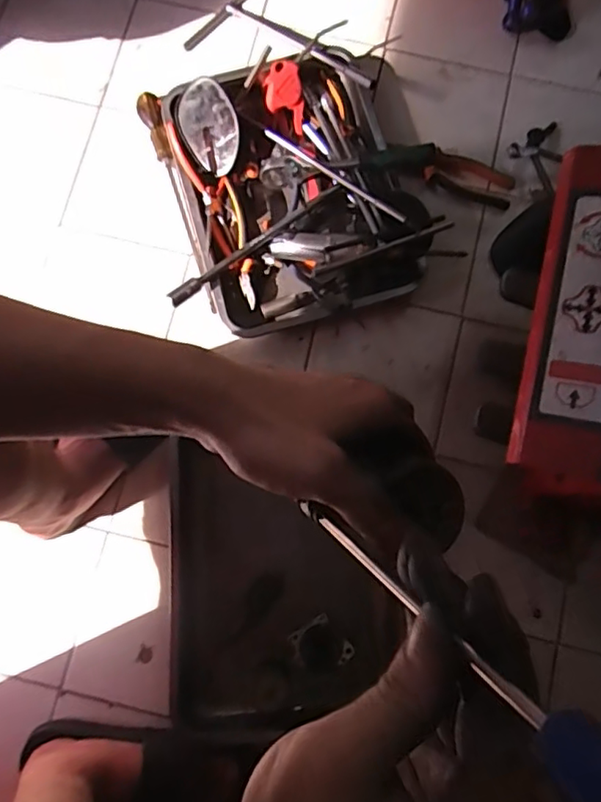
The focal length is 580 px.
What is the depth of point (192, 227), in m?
0.826
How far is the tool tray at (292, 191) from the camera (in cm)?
83.0
